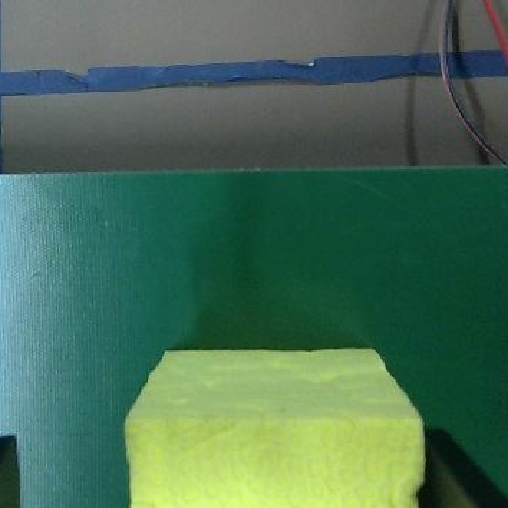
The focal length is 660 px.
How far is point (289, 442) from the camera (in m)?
0.137
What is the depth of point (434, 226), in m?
0.182
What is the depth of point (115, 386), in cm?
19.8
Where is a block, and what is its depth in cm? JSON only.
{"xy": [271, 454], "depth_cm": 13.8}
